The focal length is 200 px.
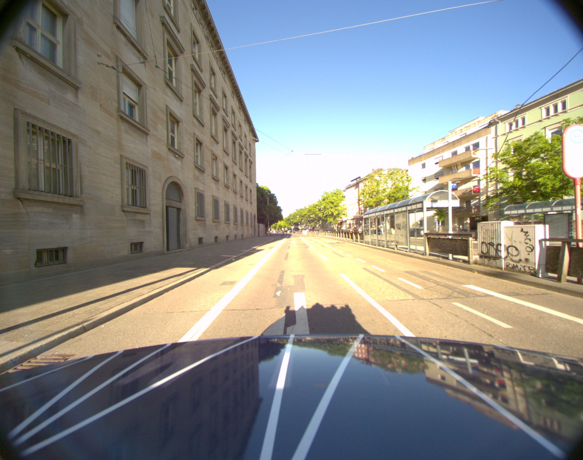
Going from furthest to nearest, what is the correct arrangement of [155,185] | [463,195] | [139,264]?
[463,195] > [155,185] > [139,264]

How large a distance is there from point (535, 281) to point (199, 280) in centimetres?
981

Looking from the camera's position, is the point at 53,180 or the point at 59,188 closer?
the point at 53,180

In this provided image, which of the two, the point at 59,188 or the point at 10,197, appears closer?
the point at 10,197

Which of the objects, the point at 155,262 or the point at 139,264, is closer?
the point at 139,264

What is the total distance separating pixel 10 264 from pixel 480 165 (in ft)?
144

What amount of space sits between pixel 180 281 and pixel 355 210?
63.4 m

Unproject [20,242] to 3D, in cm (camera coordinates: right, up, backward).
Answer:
(-741, -27, -558)

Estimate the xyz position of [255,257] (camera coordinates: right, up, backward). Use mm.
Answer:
(-2314, -1563, -12767)

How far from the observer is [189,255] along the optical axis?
1274cm

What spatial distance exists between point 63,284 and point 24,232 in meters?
1.70

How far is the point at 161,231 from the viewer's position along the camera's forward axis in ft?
37.8

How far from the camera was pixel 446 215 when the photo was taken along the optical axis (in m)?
33.8

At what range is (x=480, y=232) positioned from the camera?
6700mm

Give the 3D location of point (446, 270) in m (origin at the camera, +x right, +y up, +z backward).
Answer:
(5.57, -1.37, -7.43)

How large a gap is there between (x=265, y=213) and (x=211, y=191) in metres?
32.7

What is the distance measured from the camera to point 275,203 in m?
62.1

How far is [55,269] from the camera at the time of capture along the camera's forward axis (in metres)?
6.54

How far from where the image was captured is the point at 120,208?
8770mm

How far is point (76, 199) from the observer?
23.0 feet

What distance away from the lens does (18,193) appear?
18.2 feet

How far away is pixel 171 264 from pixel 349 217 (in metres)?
64.4

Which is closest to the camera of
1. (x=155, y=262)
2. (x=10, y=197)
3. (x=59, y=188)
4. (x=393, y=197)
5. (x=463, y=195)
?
(x=10, y=197)
